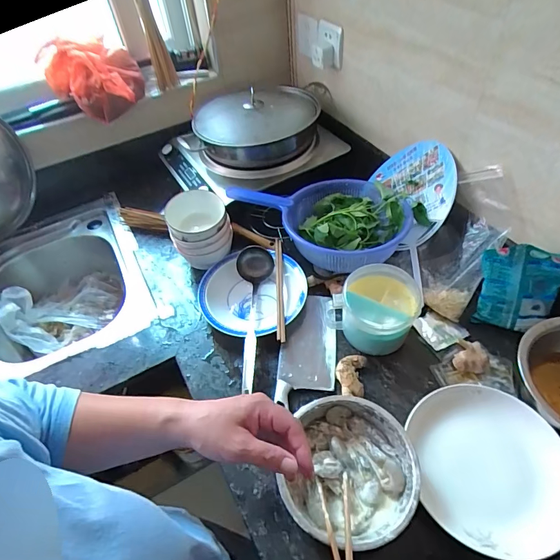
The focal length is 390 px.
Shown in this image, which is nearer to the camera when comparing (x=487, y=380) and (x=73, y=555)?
(x=73, y=555)

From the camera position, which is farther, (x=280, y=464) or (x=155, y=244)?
(x=155, y=244)

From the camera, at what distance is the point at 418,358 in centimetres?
65.5

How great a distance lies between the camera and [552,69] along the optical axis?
1.639 ft

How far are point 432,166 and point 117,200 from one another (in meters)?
0.760

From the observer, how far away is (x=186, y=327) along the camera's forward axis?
2.378 feet

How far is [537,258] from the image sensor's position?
1.971 feet

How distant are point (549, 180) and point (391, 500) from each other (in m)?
0.498

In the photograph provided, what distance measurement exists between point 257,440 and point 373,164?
2.335 ft

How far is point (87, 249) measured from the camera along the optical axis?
3.206 feet

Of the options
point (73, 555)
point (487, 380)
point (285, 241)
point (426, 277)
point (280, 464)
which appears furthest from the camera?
point (285, 241)

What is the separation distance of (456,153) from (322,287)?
0.339 meters

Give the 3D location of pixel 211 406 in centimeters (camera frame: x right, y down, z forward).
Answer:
(-6.7, 12.4, 38.1)

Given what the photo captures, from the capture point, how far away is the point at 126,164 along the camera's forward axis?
38.58 inches

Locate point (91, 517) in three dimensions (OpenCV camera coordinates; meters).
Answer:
(-0.114, 0.144, 0.237)

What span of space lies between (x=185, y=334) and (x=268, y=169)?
40.6 cm

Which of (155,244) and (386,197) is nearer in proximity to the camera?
(386,197)

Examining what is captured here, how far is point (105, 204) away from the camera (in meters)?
0.984

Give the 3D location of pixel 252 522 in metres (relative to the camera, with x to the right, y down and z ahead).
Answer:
(-0.036, 0.322, 0.523)

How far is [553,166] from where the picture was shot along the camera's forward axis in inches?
21.69

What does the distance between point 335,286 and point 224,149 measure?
389mm

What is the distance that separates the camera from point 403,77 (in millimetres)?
830

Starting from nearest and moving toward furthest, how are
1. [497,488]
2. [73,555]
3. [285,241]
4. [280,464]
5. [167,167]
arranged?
1. [73,555]
2. [280,464]
3. [497,488]
4. [285,241]
5. [167,167]
